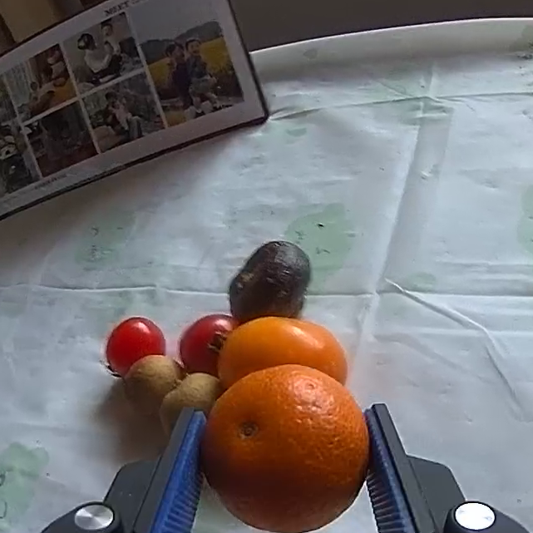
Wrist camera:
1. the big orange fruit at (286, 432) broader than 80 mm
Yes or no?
No.
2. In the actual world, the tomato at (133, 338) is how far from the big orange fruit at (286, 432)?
About 128 mm.
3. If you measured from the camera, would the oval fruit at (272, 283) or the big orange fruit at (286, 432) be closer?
The big orange fruit.
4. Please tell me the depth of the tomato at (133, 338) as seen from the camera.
About 211 mm.
